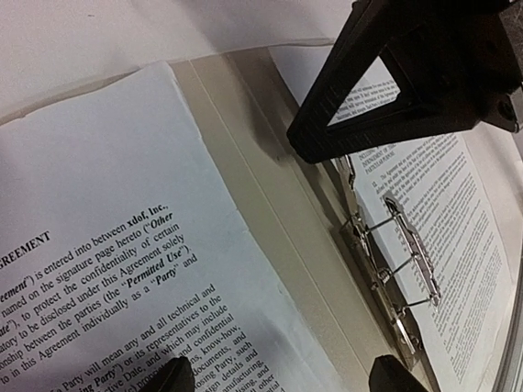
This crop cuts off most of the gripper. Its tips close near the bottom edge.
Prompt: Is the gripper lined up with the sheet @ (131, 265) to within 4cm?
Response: no

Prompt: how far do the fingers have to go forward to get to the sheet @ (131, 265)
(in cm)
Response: 1.8cm along the approach axis.

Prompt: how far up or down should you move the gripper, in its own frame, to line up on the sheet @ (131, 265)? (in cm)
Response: Move 3.1cm up.

